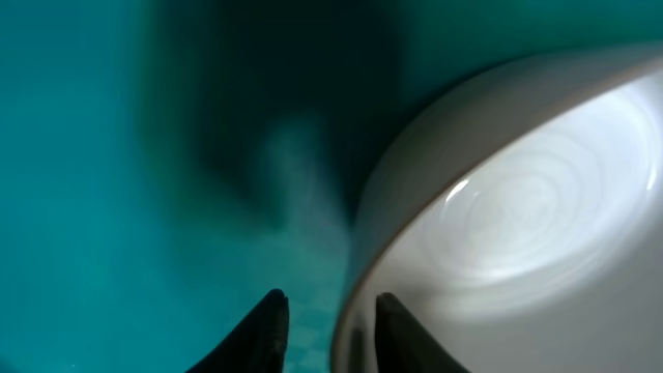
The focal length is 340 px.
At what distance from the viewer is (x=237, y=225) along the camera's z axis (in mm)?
112

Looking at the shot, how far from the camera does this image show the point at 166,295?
0.127m

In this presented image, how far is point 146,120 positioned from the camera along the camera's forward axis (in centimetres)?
9.0

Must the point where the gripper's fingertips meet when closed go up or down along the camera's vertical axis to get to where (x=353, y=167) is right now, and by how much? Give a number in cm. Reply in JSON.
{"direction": "up", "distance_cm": 4.0}

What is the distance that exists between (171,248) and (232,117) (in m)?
0.053

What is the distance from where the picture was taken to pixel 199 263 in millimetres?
119

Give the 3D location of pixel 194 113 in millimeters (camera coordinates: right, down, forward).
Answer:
(-38, -20, 92)

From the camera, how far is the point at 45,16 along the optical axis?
0.250 ft

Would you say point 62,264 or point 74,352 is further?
point 74,352

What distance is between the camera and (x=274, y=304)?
82 millimetres

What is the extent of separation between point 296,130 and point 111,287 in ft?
0.306

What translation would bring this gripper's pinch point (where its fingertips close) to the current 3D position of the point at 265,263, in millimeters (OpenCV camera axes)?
(-23, -6, 26)

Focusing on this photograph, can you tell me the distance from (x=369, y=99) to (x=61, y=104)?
81 mm

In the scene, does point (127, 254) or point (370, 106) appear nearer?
point (370, 106)

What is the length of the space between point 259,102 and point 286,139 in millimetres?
13

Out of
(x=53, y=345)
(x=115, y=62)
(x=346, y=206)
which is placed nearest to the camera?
(x=115, y=62)

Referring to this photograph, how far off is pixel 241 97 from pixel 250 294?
77mm

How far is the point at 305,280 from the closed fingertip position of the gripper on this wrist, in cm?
3.4

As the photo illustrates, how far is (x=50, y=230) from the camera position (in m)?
0.108

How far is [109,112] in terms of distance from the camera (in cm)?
8.8

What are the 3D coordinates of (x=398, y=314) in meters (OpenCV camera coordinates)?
(0.015, 0.029, 0.077)

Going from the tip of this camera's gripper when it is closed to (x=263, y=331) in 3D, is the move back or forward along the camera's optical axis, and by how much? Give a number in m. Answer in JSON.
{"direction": "back", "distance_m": 0.026}

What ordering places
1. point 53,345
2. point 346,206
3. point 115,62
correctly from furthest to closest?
point 53,345, point 346,206, point 115,62

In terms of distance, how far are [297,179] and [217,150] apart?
0.083 feet

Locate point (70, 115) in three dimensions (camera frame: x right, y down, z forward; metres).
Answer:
(-0.070, -0.019, 0.088)

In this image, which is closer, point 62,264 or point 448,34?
point 448,34

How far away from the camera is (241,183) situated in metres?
0.104
